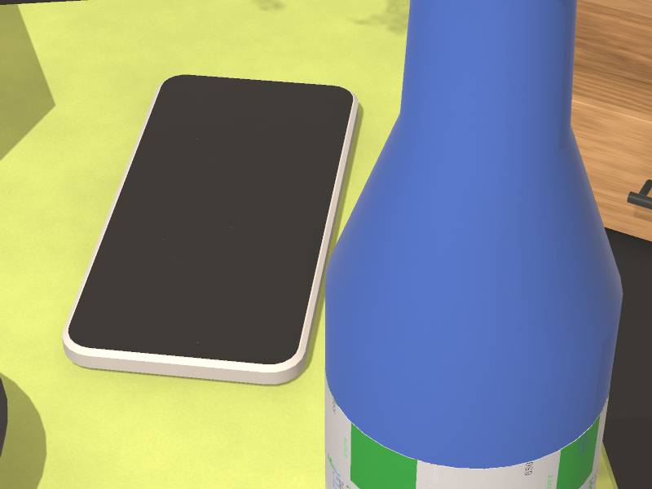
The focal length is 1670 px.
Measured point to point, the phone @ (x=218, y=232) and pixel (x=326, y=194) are 4.2 cm apart.
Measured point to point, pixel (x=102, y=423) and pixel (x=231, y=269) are 7.2 cm apart.
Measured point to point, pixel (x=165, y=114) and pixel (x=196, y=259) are 8.5 cm apart.
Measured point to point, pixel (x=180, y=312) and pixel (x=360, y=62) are 16.9 cm apart.
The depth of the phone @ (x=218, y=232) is 56.0 cm.
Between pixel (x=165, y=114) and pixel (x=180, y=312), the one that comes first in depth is pixel (x=180, y=312).
